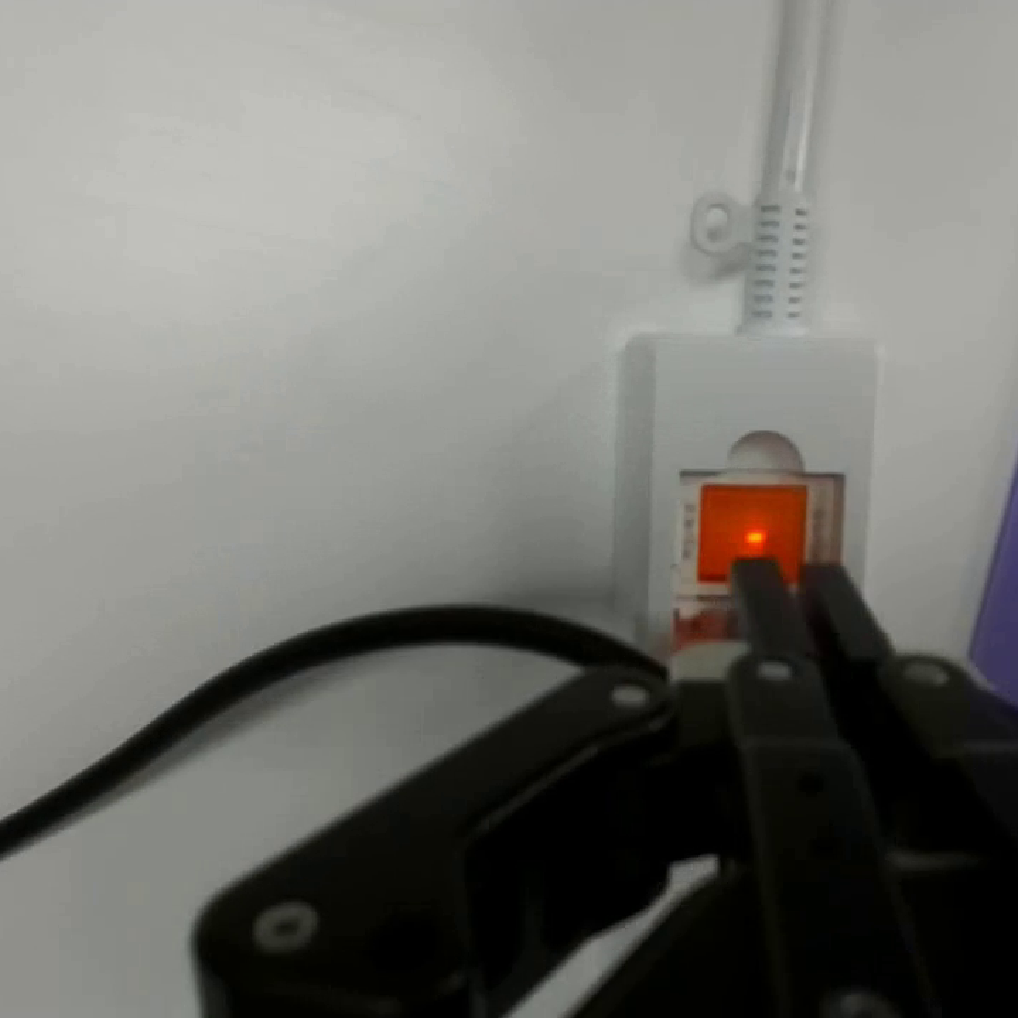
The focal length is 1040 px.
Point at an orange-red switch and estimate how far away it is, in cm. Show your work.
Location: (750, 528)
Edges: (700, 532), (805, 534)
Apparent span = sqrt((805 - 700)**2 + (534 - 532)**2) = 105 px
Physical span ~ 2.2 cm
Depth = focal length * physical span / apparent span = 1040 * 2.2 / 105 = 21.8 cm
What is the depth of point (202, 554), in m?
0.23
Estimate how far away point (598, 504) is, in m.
0.24
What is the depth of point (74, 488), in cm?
23.0
